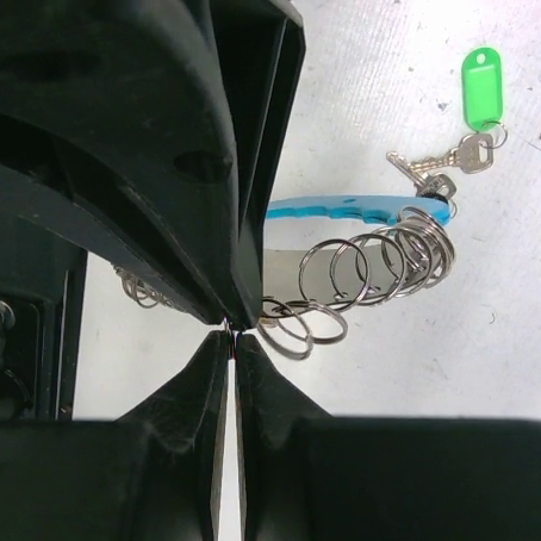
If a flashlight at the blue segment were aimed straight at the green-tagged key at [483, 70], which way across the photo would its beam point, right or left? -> right
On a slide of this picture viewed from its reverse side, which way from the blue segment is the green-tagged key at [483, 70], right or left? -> left
